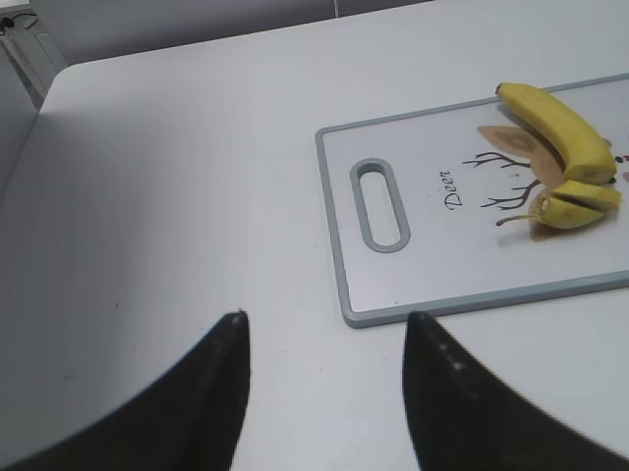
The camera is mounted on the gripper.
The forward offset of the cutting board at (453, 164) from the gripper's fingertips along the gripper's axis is 0.331 m.
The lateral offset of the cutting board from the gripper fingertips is 0.122 m right.
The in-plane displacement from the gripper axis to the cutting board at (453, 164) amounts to 0.122 m right and 0.040 m down.
